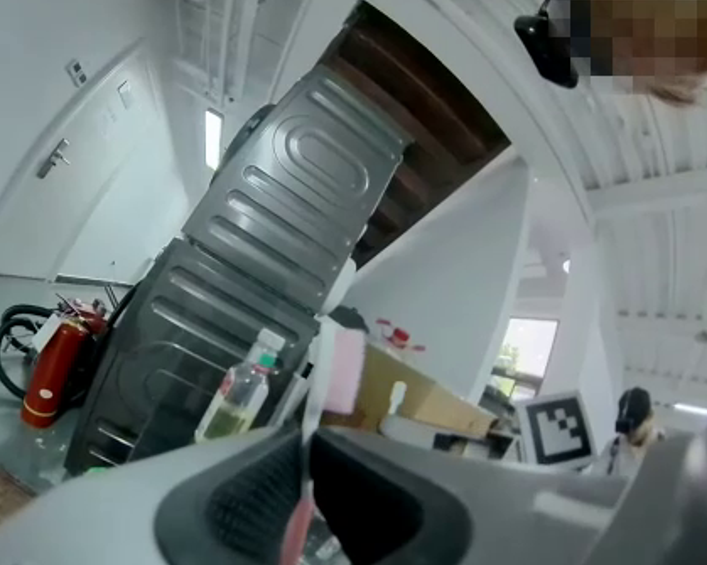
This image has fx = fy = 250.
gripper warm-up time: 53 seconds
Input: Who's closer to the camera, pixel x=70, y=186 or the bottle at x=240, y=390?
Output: bottle at x=240, y=390
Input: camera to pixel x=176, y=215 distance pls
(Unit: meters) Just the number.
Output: 3.59
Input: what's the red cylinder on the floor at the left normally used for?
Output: it's a fire extinguisher, used for putting out small fires.
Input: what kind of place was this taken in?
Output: indoors, in a white-walled room
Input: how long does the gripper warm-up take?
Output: 53 seconds
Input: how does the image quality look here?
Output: it's fairly bright but a bit soft, with a wide-angle lens bending the straight lines.
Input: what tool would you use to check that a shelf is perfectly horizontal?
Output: a spirit level
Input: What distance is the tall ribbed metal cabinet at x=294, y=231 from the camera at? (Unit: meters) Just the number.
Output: 0.74
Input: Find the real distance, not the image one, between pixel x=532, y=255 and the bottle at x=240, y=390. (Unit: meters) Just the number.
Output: 3.03
